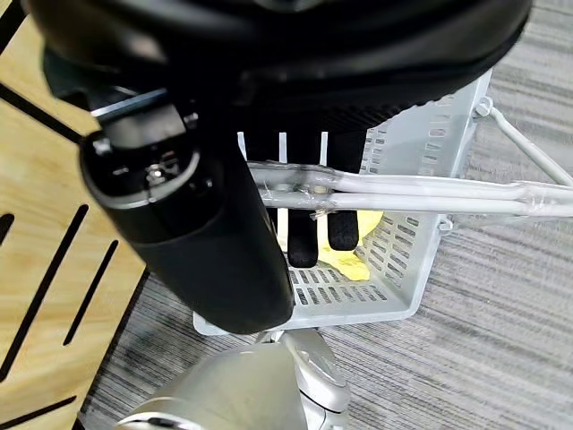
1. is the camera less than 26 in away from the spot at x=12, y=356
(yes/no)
yes
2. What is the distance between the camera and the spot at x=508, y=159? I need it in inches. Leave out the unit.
25.2
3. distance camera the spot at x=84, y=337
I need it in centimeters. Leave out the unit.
51.3
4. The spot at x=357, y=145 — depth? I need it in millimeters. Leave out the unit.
118
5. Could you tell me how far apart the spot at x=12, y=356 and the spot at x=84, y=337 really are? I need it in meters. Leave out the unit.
0.123
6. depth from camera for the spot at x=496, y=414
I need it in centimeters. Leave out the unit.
54.6
